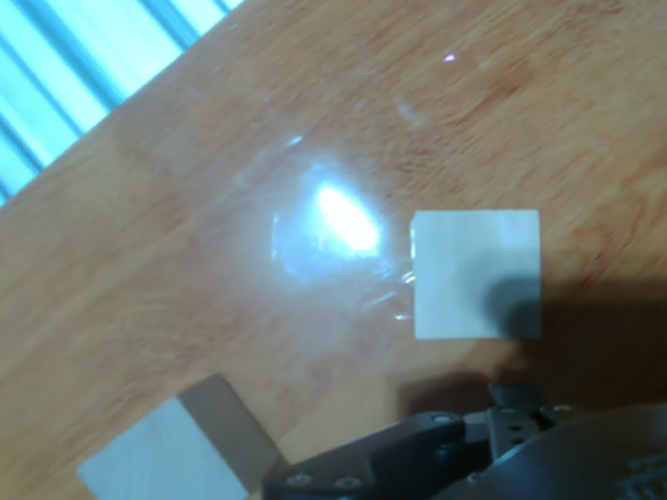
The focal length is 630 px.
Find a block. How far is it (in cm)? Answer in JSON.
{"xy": [474, 245], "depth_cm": 24.3}
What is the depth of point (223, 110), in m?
0.29
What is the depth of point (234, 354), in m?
0.29
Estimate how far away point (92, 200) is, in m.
0.29
